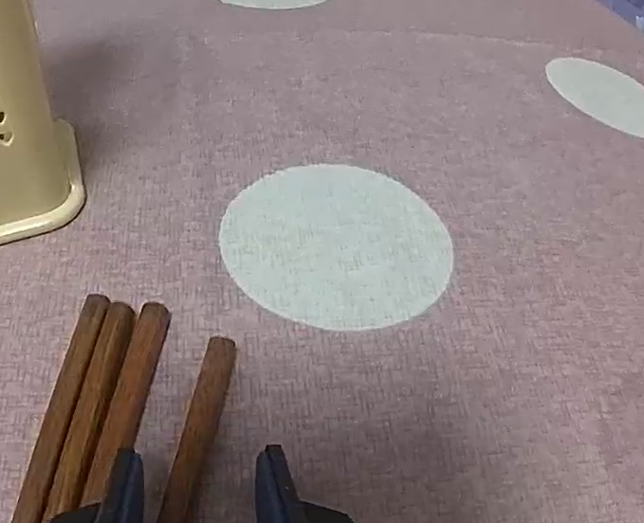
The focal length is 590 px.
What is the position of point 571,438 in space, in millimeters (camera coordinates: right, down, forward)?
(68, 44, 139)

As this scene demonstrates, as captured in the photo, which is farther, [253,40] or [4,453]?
[253,40]

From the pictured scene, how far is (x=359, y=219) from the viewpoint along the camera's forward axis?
0.184 m

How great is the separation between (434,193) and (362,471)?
101 millimetres

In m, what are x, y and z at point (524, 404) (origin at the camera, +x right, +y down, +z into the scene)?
(0.055, 0.036, 0.145)

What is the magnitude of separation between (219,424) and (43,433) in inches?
1.69

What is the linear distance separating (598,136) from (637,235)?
0.196 feet

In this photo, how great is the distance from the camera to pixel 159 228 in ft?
0.575

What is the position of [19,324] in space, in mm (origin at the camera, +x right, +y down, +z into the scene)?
(-84, 17, 147)

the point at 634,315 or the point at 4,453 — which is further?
the point at 634,315

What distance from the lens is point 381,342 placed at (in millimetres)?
154

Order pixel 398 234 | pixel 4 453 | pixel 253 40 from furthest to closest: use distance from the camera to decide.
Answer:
pixel 253 40, pixel 398 234, pixel 4 453

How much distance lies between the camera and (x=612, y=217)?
0.198 meters

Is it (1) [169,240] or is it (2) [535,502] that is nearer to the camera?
(2) [535,502]

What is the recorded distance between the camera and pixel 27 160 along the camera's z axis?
15.4 centimetres

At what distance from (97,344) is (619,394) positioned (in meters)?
0.145

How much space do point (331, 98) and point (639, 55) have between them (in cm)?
21.6

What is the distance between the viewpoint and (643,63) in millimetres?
296

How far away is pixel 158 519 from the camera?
114 mm

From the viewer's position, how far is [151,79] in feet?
0.771

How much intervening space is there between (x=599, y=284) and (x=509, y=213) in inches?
1.54

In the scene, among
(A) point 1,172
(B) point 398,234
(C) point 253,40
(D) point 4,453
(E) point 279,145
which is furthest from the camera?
(C) point 253,40

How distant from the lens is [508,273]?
175 millimetres
